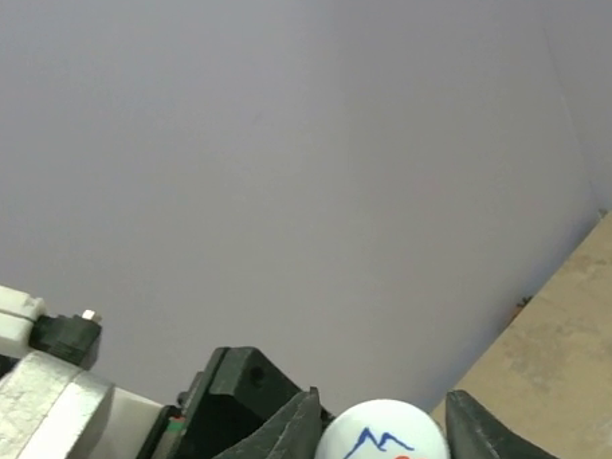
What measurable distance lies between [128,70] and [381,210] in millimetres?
306

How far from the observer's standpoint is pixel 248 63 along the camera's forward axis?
0.594 metres

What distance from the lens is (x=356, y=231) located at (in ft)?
2.232

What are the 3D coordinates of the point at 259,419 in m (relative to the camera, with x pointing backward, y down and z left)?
(-0.210, 0.068, 0.016)

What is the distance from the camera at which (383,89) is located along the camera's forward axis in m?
0.666

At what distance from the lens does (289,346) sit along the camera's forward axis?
2.183 ft

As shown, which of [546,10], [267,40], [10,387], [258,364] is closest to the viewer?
[10,387]

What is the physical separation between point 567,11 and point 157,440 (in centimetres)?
73.4

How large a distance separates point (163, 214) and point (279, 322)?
17.5 cm

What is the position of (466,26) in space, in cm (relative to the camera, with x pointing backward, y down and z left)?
(-70.3, -24.7, -19.5)

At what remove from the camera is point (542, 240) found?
2.715ft

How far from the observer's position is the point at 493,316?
805 mm

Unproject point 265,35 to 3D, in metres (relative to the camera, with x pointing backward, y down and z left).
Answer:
(-0.596, -0.190, 0.038)

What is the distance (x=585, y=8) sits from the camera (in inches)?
27.40

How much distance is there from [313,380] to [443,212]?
0.868 feet

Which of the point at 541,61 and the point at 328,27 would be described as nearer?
the point at 328,27

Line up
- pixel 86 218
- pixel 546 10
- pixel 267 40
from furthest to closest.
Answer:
pixel 546 10 > pixel 267 40 > pixel 86 218

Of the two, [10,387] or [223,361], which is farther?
[223,361]

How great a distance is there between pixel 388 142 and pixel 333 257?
0.483ft

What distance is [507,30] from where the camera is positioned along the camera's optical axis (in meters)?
0.733

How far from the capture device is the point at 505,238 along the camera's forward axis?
2.594ft

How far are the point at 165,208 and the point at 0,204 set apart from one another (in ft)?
0.434

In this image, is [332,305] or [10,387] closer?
[10,387]
